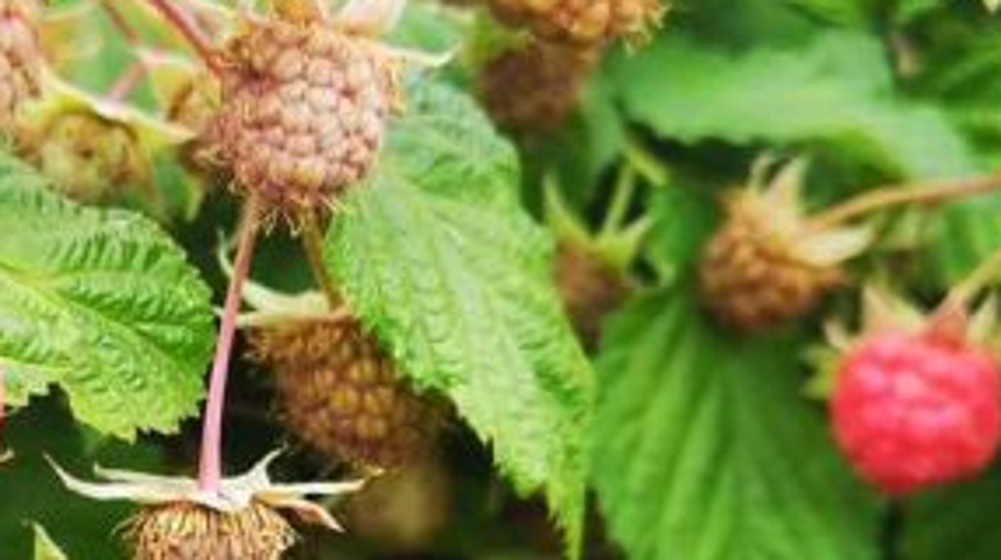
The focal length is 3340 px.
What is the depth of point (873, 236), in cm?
32.5
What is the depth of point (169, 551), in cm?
25.2
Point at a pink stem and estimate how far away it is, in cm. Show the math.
Location: (225, 355)
Edges: (204, 491), (250, 197)
Size in the image = sqrt((250 - 204)^2 + (491 - 197)^2) = 298 px
Physical size: about 2.3 cm
Distance from the camera = focal length * physical size / size in the image = 3340 * 2.3 / 298 = 25.8 cm
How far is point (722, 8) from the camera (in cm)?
33.8
